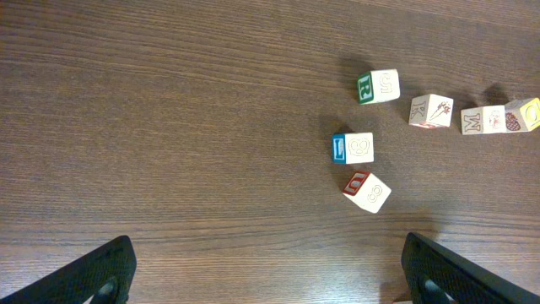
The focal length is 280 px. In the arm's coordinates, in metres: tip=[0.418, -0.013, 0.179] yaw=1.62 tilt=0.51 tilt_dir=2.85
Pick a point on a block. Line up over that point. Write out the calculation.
Block: at (366, 190)
Going straight down, the gripper lands at: (236, 190)
Error right in the image ≈ 0.129 m
Error up in the image ≈ 0.002 m
Image right, in the arm's axes = (cos(yaw), sin(yaw)) = (cos(1.62), sin(1.62)) = (-0.049, 0.999)
Image up, in the arm's axes = (-sin(yaw), cos(yaw)) = (-0.999, -0.049)
Move = error right × image right + error up × image up = 0.129 × (-0.049, 0.999) + 0.002 × (-0.999, -0.049) = (-0.008, 0.129) m
Goal = tip + move = (0.418, -0.013) + (-0.008, 0.129) = (0.410, 0.116) m
Distance to move = √((-0.008)² + 0.129²) = 0.129 m
Lined up before moving (within 0.02 m)? 0.129 ≥ 0.02, so no
